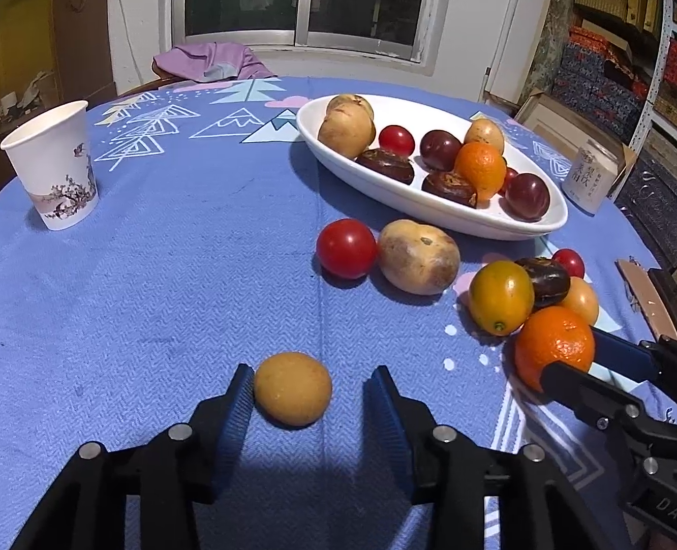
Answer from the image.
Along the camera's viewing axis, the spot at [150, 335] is 0.124 meters out.
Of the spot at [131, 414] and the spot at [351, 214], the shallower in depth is the spot at [131, 414].
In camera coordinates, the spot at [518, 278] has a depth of 0.139 meters.
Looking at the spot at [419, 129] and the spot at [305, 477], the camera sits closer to the spot at [305, 477].
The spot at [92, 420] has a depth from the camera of 0.090 meters.
